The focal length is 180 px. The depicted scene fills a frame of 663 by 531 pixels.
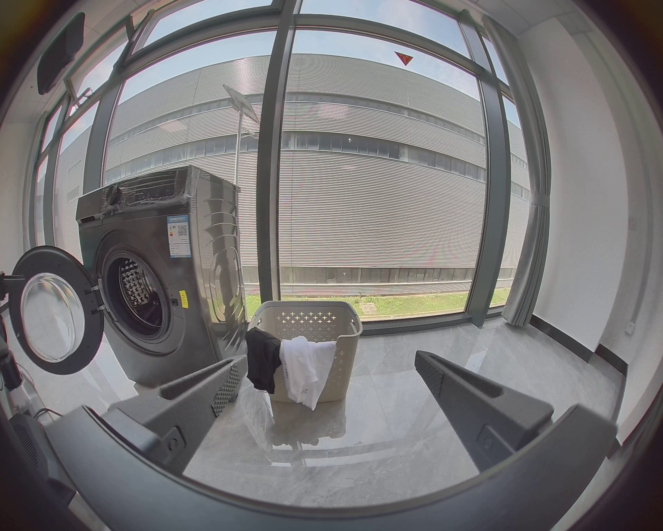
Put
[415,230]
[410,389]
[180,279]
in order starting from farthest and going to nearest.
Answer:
[415,230]
[410,389]
[180,279]

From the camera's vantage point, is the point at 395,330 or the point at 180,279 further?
the point at 395,330

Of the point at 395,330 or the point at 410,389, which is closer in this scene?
the point at 410,389

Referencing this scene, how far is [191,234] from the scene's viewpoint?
0.390 m

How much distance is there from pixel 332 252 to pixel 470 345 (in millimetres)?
1014

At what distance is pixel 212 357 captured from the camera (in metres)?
0.480

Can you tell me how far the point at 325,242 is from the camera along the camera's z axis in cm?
91.0

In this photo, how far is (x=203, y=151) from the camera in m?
0.732

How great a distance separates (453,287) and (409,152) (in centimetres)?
91.5

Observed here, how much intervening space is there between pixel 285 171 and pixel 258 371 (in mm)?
873

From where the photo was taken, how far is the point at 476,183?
3.014 ft

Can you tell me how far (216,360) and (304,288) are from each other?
1.880 ft

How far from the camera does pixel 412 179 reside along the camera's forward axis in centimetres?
89.3

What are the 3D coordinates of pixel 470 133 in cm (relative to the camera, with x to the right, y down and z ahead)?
(93.4, -87.3, 82.4)

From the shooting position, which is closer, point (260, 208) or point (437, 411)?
point (437, 411)

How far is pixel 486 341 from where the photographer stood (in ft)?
2.866

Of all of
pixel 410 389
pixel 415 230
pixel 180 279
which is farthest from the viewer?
pixel 415 230

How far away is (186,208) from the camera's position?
14.41 inches

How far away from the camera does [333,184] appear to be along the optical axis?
2.845 feet

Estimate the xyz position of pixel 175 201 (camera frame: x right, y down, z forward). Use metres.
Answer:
(-0.385, -0.158, 0.346)

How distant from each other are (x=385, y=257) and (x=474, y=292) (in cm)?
83.9

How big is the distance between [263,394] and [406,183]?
1.229m

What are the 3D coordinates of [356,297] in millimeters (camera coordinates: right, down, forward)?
(154, 191, 1024)
